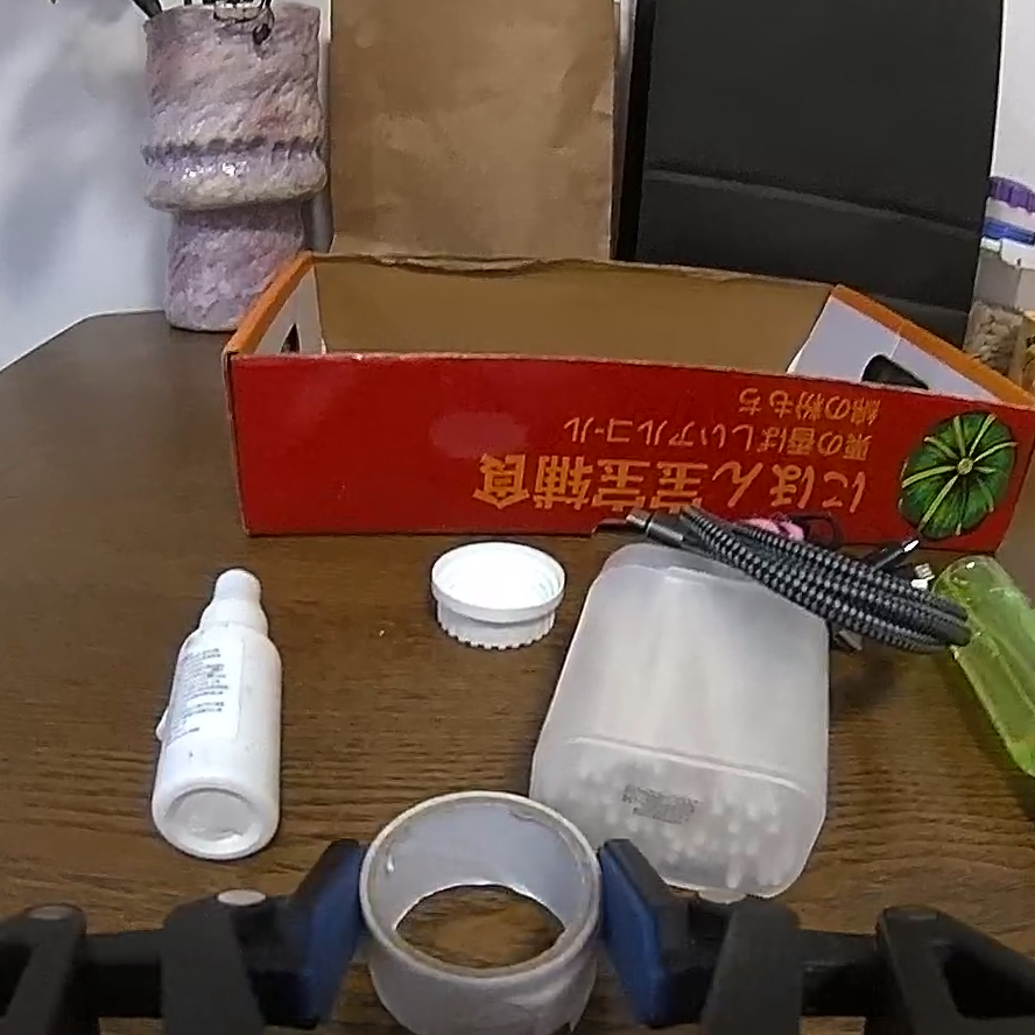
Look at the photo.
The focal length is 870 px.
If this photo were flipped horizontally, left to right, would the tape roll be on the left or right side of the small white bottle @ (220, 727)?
left

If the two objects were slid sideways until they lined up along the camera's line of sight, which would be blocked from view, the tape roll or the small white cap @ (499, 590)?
the small white cap

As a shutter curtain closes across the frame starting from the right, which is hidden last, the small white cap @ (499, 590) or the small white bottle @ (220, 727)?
the small white bottle

